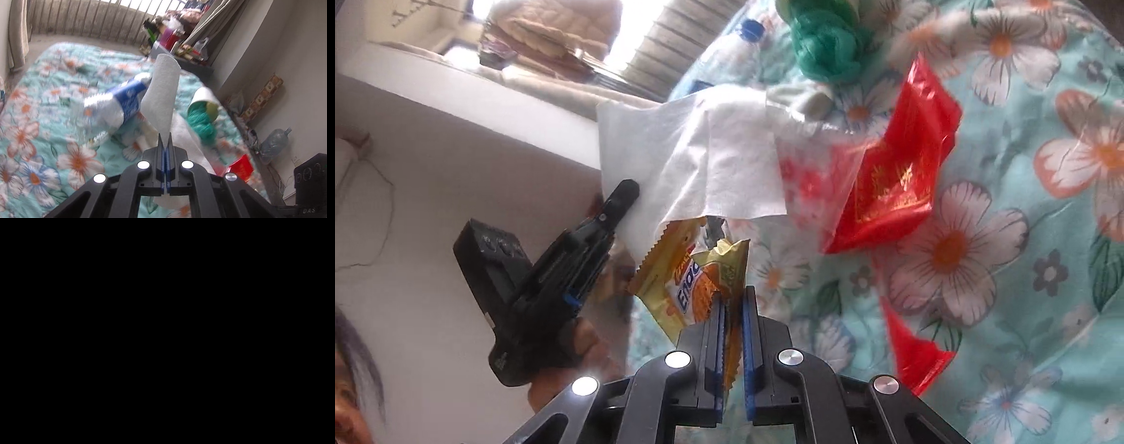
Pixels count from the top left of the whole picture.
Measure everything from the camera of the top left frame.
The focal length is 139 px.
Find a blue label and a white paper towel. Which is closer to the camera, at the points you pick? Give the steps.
Blue label: pixel (129, 96), depth ~ 20.7 cm
White paper towel: pixel (162, 90), depth ~ 13.3 cm
Compare the depths: 13.3 < 20.7
Answer: white paper towel
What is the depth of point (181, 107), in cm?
34.4
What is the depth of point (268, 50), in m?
1.31
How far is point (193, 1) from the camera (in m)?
1.77
